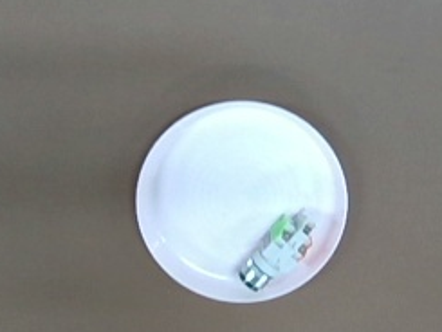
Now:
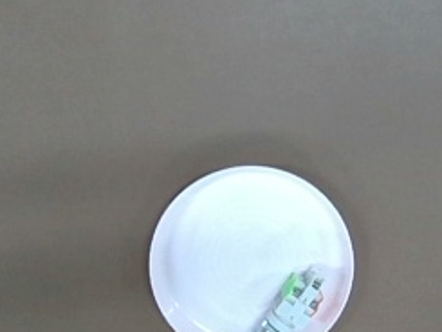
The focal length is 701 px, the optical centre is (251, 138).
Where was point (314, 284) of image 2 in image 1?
[305, 228]
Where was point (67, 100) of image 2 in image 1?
[61, 13]
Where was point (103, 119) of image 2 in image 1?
[99, 38]
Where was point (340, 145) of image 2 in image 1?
[346, 87]
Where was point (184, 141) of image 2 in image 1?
[183, 69]
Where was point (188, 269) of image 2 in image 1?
[176, 202]
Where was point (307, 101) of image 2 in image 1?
[316, 39]
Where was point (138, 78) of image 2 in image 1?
out of view
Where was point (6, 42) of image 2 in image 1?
out of view
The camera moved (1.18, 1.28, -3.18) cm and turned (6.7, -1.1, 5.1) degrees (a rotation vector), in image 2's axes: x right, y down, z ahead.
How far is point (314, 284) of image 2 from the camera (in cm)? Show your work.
Same point in image 1: (305, 228)
Lens distortion: small
With the camera's turn undone = (305, 228) rotated by (-6.7, 1.1, -5.1) degrees = (332, 307)
Shift in y = 307 - 284 = 23 px
Pixels from centre = 307 - 138 = 169 px
Depth = (focal length × move down - pixels from centre × move ahead) / shift = (701 × 1.28 - 169 × (-3.18)) / 23 = (897.28 - (-537.42)) / 23 = 1434.7 / 23 = 62.4 cm
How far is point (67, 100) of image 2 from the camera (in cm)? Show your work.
Same point in image 1: (61, 13)
Lens distortion: small
With the camera's turn undone = (61, 13) rotated by (-6.7, 1.1, -5.1) degrees = (71, 113)
Shift in y = 113 - 100 = 13 px
Pixels from centre = 113 - 138 = -25 px
Depth = (focal length × move down - pixels from centre × move ahead) / shift = (701 × 1.28 - (-25) × (-3.18)) / 13 = (897.28 - 79.5) / 13 = 817.78 / 13 = 62.9 cm
